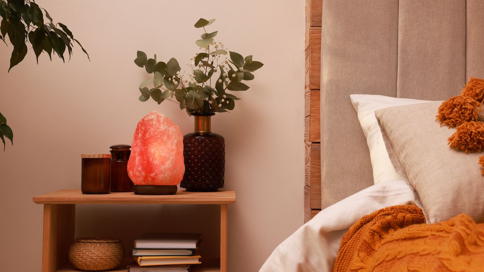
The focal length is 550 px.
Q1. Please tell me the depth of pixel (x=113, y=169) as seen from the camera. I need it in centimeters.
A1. 164.6 cm

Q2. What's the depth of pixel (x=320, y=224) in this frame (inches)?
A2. 46.8 in

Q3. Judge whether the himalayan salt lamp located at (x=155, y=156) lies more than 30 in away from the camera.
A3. yes

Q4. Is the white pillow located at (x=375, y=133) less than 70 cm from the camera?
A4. no

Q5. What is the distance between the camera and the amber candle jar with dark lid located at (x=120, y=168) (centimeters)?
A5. 164.3 cm

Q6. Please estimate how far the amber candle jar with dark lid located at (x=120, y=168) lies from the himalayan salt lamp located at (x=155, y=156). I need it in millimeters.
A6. 171 mm

